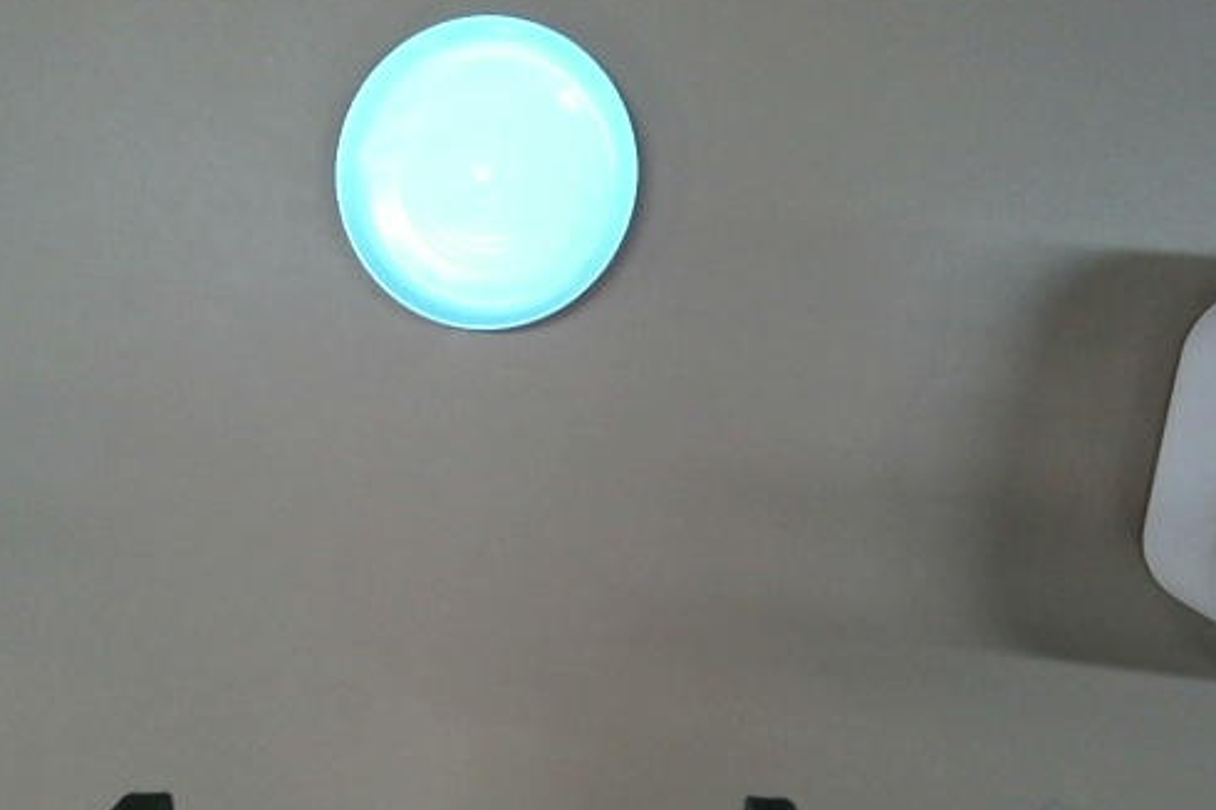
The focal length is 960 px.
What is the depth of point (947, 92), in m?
0.566
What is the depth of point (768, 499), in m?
0.613
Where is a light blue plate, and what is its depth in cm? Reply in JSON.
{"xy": [486, 167], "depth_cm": 59.3}
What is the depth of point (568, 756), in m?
0.653
